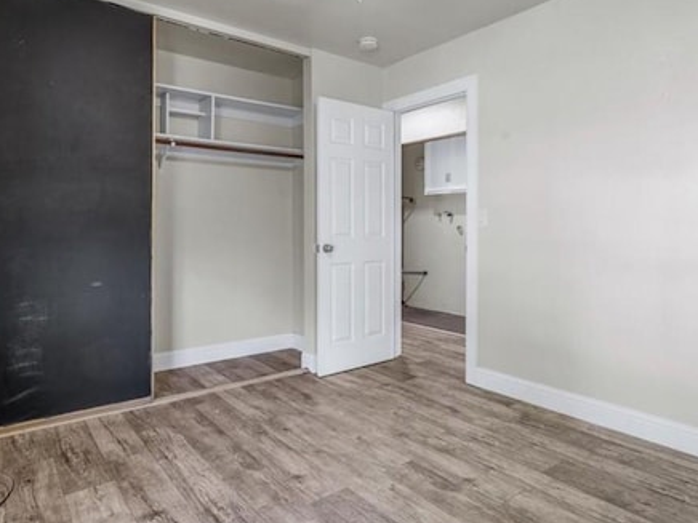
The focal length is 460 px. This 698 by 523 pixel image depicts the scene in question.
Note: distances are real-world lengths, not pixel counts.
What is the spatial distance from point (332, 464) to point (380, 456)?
254 millimetres

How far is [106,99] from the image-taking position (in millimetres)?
2708

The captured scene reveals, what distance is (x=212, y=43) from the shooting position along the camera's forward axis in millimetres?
3480

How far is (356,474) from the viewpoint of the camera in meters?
2.20

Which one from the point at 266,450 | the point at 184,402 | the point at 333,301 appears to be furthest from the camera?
the point at 333,301

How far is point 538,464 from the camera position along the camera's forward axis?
7.54ft

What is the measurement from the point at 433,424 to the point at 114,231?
88.6 inches

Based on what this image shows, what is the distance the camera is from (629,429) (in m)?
2.63

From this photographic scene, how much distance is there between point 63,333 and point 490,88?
3186 mm

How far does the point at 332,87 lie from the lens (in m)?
3.74

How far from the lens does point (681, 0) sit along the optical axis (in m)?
2.35

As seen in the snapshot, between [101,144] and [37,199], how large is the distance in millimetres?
475

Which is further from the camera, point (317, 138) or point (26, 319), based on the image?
point (317, 138)

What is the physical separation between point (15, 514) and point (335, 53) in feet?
11.6

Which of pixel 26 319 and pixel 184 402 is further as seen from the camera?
pixel 184 402

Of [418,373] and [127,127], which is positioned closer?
[127,127]

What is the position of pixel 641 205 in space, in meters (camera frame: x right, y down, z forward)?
(1.61, -0.31, 2.55)

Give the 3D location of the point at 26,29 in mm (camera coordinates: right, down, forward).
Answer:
(-1794, -1291, 2449)

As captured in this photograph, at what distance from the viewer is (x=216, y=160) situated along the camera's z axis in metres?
3.88

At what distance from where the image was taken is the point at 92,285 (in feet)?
8.89

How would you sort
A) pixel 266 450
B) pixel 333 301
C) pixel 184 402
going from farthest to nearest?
pixel 333 301, pixel 184 402, pixel 266 450

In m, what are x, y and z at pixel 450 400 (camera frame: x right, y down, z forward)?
(0.68, 0.93, 3.13)

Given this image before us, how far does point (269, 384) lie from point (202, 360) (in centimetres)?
83
